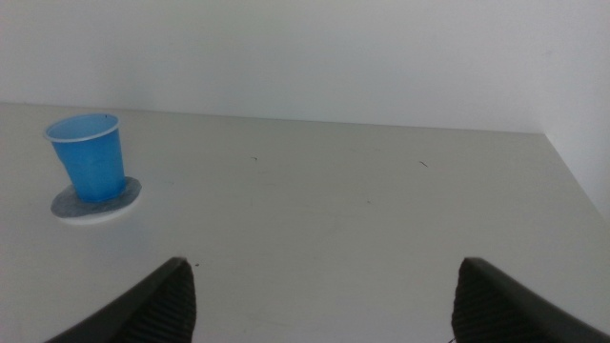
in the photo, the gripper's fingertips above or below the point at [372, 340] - above
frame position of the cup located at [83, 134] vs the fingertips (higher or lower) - higher
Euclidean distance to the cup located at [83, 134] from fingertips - 0.40 meters
